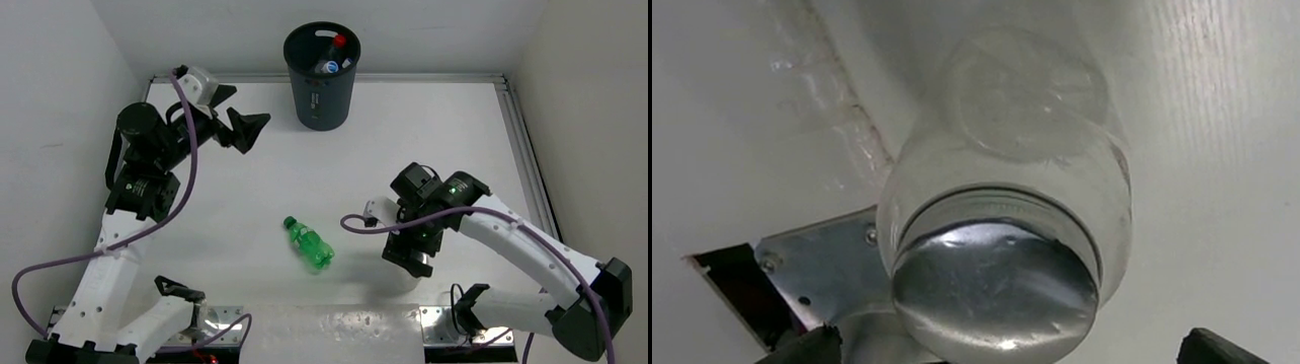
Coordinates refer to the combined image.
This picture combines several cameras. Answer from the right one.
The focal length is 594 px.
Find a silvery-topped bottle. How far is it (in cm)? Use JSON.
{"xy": [1001, 262], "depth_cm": 13.8}
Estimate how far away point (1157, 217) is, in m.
0.28
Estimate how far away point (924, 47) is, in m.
0.24
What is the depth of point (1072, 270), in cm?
13.9
